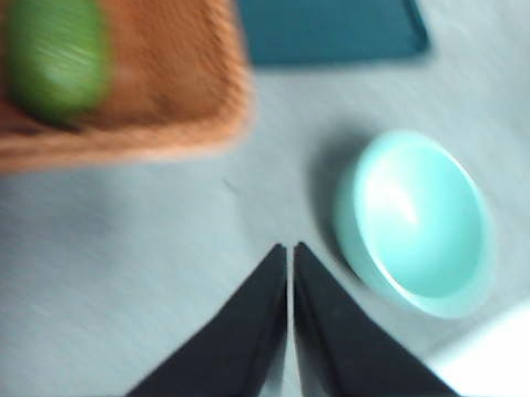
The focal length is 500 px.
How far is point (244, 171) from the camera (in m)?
0.340
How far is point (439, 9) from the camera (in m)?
0.539
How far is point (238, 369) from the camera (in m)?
0.073
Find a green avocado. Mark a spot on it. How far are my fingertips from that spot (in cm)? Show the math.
Where the fingertips would meet: at (295, 258), depth ≈ 12.3 cm
Green avocado: at (57, 43), depth ≈ 24.7 cm
Ahead = object depth - fingertip depth = 24.7 - 12.3 = 12.4 cm
Right of the fingertips ≈ -11.5 cm
Down from the fingertips ≈ -7.5 cm
Total distance = √(ahead² + right² + down²) = √(12.4² + (-11.5)² + (-7.5)²) = 18.5 cm
